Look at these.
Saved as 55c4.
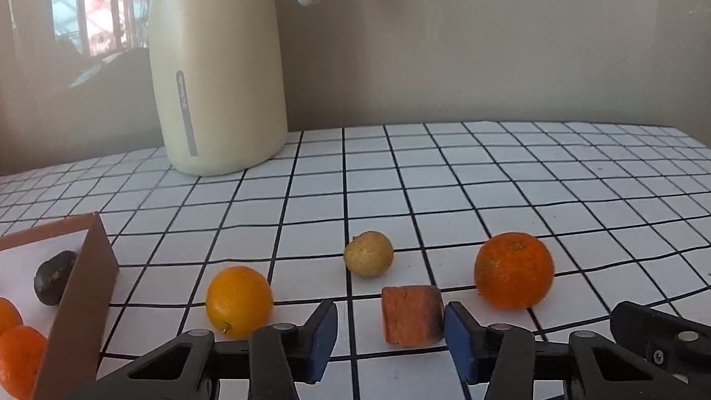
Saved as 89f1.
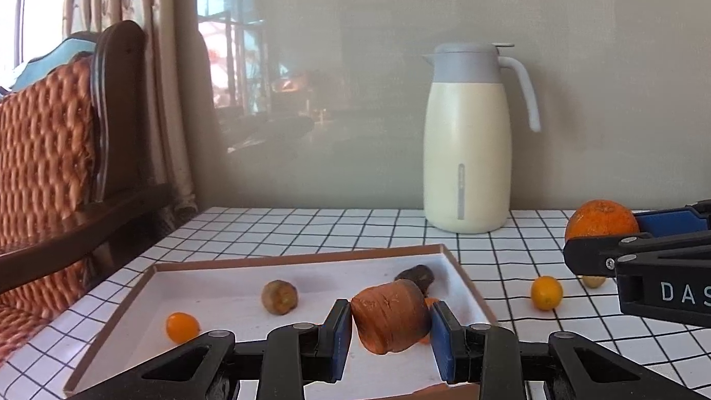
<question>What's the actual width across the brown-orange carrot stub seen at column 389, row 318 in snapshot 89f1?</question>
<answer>1 inch.</answer>
